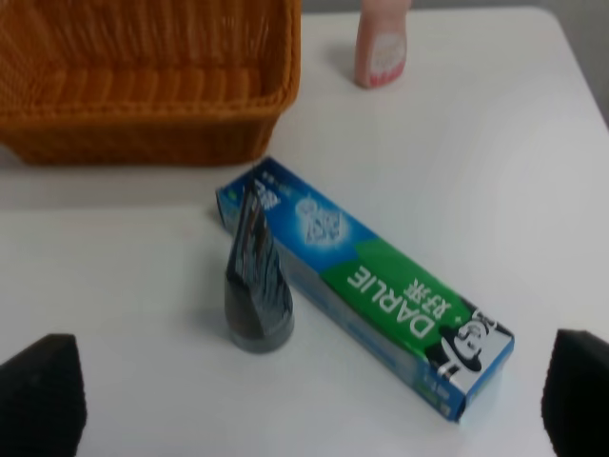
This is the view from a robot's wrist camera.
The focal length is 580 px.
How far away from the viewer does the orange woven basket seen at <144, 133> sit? 46.8 centimetres
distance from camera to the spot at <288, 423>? 38.5 centimetres
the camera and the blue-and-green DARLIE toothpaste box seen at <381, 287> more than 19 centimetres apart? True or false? True
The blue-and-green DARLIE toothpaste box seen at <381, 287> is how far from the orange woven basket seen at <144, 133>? 22.7 centimetres
